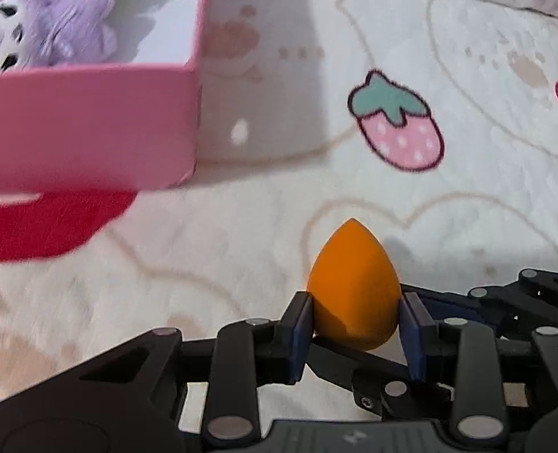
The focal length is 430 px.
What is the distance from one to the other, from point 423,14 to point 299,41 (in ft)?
0.39

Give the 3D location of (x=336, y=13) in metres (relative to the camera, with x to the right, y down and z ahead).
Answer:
(0.039, -0.163, 0.298)

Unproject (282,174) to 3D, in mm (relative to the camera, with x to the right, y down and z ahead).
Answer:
(2, -30, 250)

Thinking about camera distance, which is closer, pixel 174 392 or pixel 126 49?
pixel 174 392

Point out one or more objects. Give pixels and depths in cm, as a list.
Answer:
- pale quilt [491, 40]: 32.2 cm

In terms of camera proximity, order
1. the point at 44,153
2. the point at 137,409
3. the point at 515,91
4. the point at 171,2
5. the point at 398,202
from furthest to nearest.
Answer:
the point at 515,91
the point at 171,2
the point at 398,202
the point at 44,153
the point at 137,409

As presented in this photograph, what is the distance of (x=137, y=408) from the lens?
0.07 m

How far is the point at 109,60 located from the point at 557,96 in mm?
375

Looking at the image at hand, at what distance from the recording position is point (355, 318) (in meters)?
0.15

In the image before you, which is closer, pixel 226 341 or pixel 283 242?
pixel 226 341

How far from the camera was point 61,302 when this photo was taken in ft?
0.66

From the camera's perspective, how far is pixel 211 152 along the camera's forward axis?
0.813 feet

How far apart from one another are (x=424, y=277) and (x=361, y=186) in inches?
2.63

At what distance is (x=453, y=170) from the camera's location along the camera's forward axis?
270 millimetres

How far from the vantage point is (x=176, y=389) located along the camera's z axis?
3.51 inches

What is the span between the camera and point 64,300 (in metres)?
0.20

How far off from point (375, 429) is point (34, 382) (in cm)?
19.4

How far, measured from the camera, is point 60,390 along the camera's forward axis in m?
0.07
